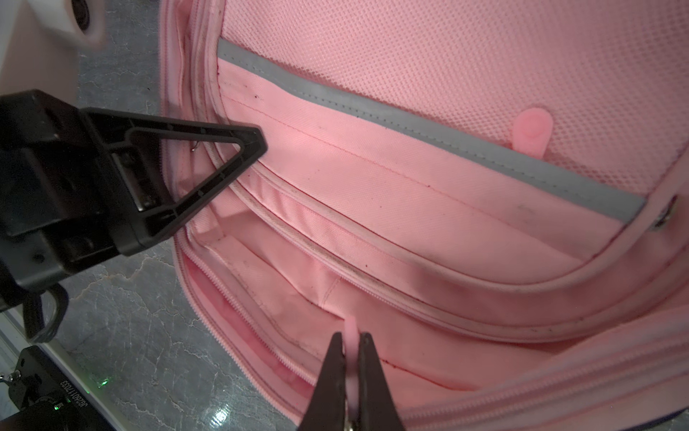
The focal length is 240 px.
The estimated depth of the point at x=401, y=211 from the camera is 13.1 centimeters.
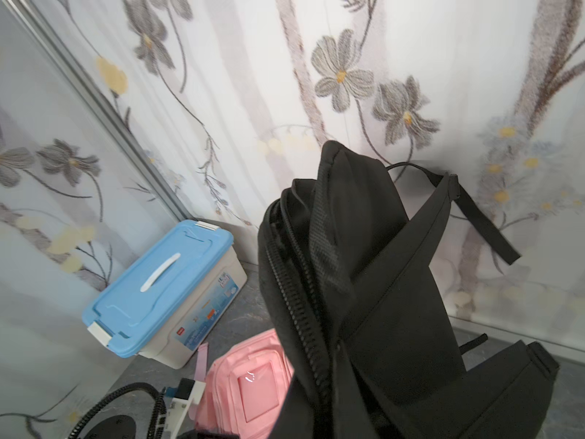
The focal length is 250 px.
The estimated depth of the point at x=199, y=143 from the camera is 61.3 centimeters.
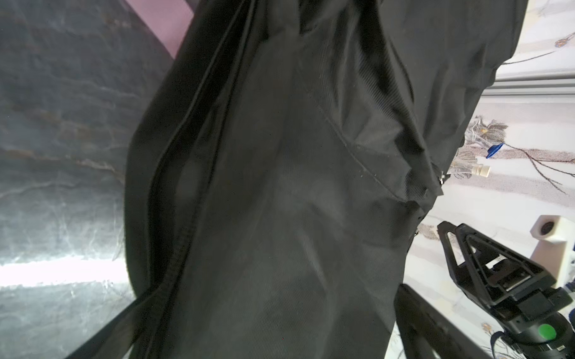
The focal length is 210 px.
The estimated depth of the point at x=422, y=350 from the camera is 7.8 centimeters.
